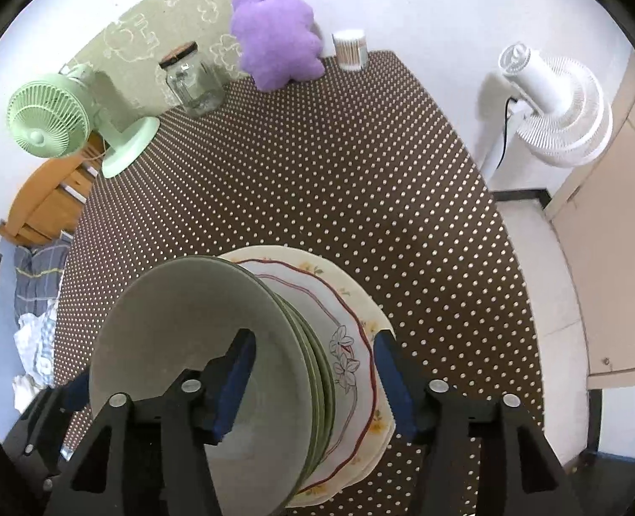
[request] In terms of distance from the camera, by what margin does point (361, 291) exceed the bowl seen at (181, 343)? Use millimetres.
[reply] about 50 mm
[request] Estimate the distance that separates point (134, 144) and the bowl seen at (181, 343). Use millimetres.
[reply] about 483 mm
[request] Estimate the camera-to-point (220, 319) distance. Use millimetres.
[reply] about 122 mm
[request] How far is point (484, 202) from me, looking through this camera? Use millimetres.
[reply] about 228 mm
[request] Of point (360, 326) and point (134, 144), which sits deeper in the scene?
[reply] point (134, 144)
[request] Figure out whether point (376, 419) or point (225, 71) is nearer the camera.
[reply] point (376, 419)
